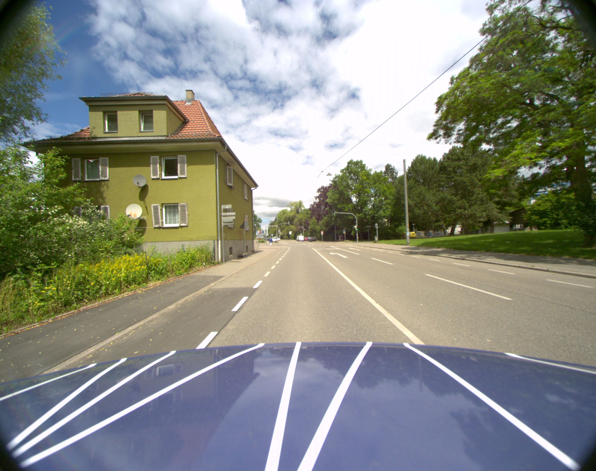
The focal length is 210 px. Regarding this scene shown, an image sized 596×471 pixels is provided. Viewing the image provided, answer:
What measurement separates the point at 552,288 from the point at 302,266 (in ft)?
29.2

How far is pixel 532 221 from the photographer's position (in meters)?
25.2

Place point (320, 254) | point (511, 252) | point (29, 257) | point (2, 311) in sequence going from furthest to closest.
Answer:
point (320, 254), point (511, 252), point (29, 257), point (2, 311)

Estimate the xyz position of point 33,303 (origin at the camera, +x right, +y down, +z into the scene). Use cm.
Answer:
(-528, 130, 416)

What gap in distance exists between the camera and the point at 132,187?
38.8 feet

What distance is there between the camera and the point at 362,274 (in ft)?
28.4

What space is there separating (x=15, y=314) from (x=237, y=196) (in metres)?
13.0

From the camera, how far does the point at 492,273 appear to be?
8224 millimetres

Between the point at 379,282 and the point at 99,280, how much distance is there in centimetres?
804

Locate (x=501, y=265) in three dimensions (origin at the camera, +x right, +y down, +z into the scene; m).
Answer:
(9.50, 1.28, 9.83)

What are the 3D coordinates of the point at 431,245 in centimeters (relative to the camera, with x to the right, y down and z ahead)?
(1372, 77, 2165)

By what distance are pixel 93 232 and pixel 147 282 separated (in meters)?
3.93

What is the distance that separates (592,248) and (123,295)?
2061cm

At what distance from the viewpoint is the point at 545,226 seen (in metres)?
24.1

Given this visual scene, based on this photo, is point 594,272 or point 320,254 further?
point 320,254

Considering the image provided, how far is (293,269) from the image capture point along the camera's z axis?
10.6 metres

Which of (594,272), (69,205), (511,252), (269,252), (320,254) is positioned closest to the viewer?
(69,205)

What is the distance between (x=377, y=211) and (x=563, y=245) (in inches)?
1192

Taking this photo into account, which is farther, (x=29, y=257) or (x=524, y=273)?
(x=524, y=273)

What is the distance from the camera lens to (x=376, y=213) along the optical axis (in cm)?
4320

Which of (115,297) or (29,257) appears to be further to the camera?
(115,297)

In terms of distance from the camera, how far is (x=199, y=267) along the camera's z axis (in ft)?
33.5

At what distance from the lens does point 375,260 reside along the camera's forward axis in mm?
12862
